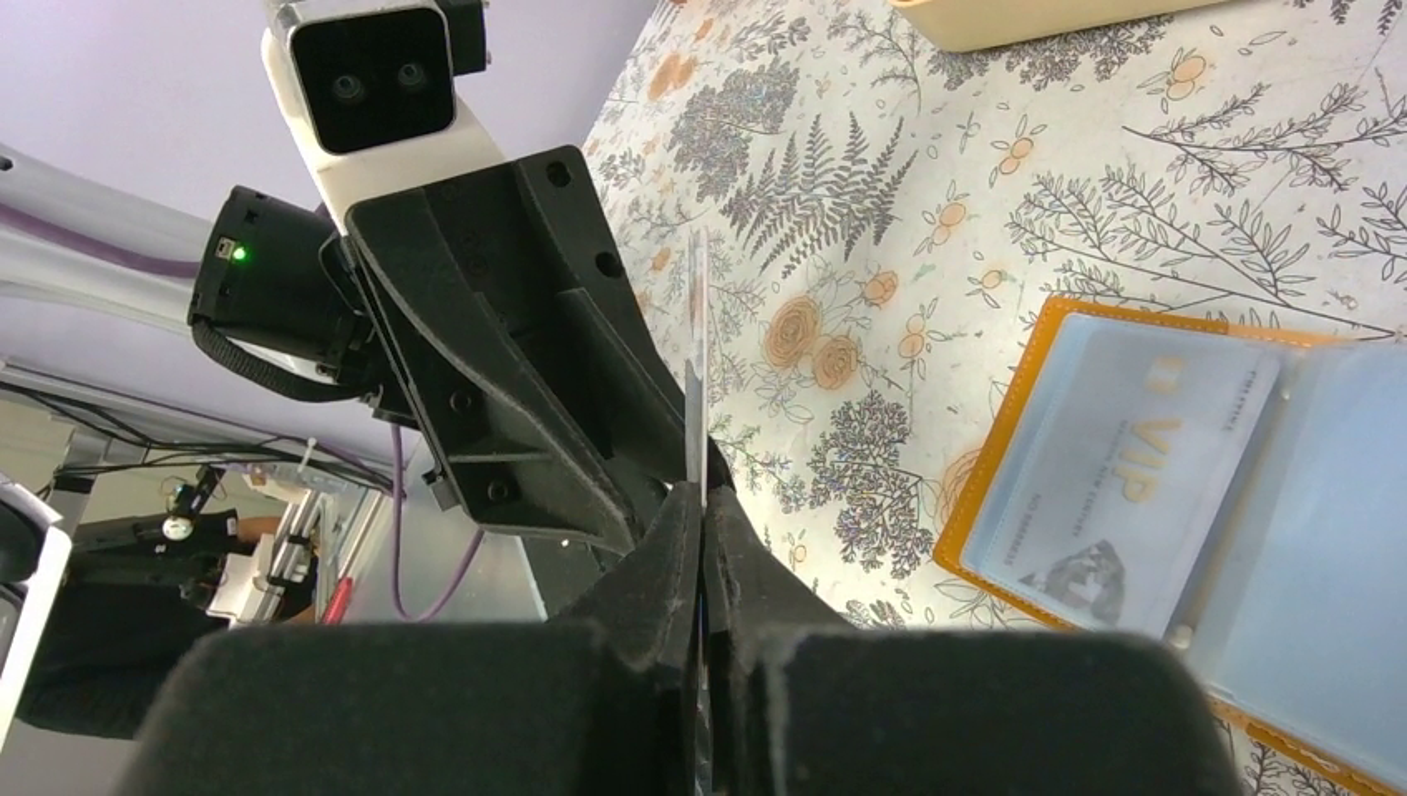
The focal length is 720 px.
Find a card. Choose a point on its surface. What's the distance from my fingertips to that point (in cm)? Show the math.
Where the fingertips would meet: pixel (706, 494), depth: about 14.9 cm
Card: pixel (1097, 534), depth: about 21.2 cm
Ahead = object depth - fingertip depth = 21.2 - 14.9 = 6.3 cm
Right of the fingertips: about 11.6 cm
Down from the fingertips: about 2.0 cm
Distance = sqrt(ahead^2 + right^2 + down^2) = sqrt(6.3^2 + 11.6^2 + 2.0^2) = 13.4 cm
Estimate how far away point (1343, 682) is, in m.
0.16
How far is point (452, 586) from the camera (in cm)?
61.6
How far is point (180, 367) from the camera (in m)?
0.72
